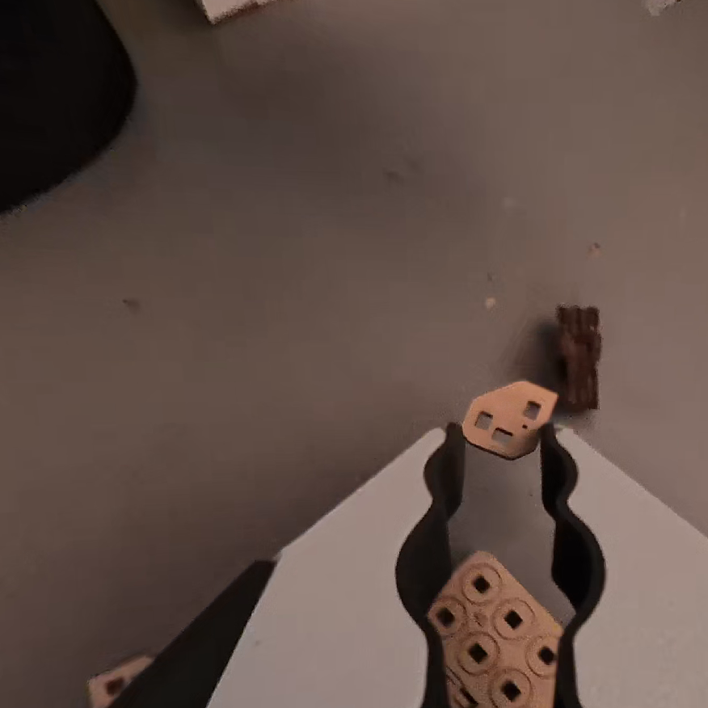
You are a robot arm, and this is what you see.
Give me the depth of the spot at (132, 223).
24.8 centimeters
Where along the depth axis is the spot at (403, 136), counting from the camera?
24.5 centimeters
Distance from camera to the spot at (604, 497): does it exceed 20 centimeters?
no
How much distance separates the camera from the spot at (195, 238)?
23.9 centimeters
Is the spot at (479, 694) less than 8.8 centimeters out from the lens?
no
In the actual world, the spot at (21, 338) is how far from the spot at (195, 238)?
6.0 centimeters
